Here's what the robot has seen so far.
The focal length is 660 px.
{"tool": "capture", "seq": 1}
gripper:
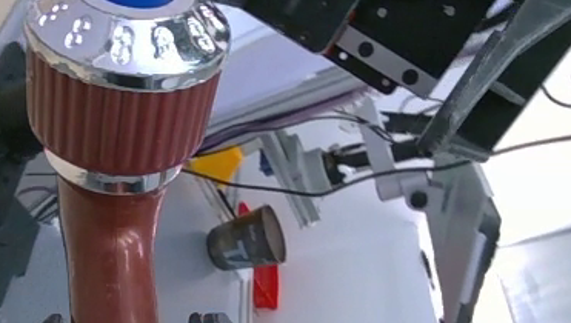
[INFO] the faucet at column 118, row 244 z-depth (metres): 0.13
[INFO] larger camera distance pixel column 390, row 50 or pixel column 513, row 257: pixel column 513, row 257
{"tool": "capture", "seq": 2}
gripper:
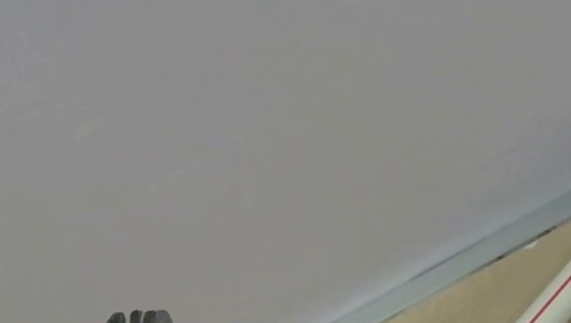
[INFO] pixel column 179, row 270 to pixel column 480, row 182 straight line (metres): 0.25
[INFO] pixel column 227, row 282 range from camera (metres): 0.52
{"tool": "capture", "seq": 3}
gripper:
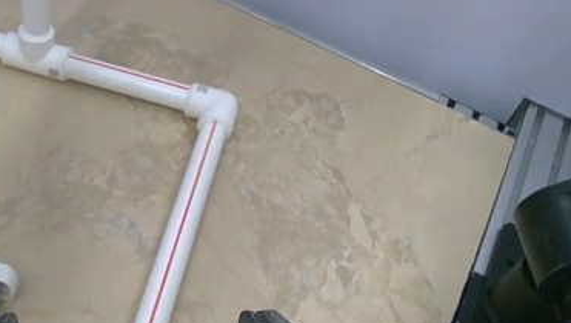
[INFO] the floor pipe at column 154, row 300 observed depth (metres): 0.49
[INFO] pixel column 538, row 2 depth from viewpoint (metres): 0.72
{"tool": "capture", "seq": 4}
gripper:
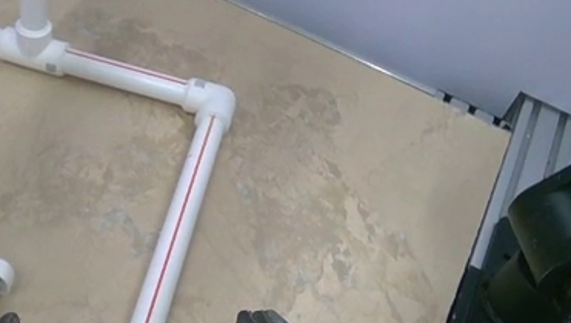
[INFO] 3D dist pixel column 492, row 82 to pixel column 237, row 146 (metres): 0.33
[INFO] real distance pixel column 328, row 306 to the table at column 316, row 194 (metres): 0.12
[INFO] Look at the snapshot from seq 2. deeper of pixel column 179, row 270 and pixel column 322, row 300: pixel column 322, row 300
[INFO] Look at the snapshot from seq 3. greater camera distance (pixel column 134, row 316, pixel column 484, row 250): pixel column 484, row 250
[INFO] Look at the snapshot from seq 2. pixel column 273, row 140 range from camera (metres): 0.46
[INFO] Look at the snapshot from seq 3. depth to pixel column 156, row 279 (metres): 0.50
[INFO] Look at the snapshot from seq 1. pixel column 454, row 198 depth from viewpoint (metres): 0.82
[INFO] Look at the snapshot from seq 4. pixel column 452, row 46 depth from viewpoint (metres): 0.79
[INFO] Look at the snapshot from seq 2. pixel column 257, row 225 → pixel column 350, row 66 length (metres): 0.13
